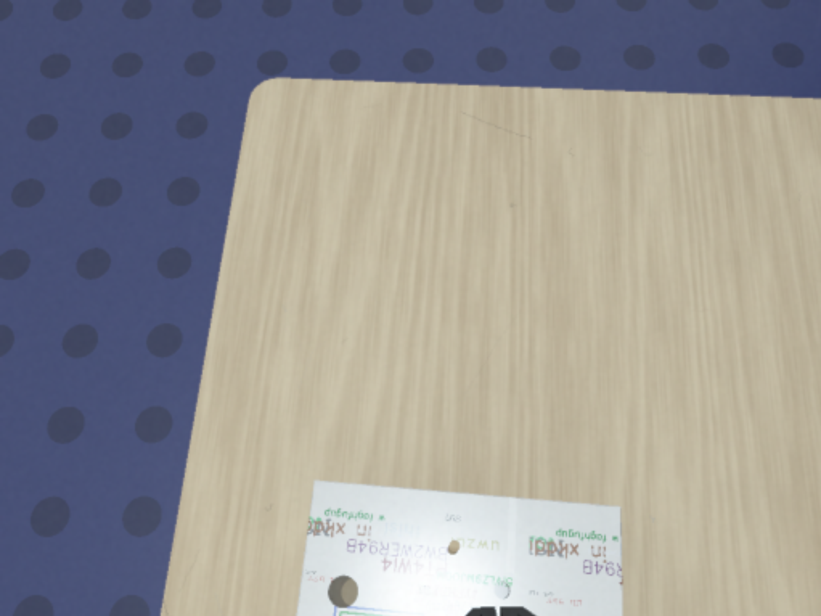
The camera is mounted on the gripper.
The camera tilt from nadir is 21°.
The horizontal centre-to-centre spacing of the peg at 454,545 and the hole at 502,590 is 2 cm.
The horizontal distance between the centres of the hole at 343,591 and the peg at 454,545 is 4 cm.
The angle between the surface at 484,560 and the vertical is 90°.
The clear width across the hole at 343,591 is 1 cm.
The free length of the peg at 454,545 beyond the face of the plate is 2 cm.
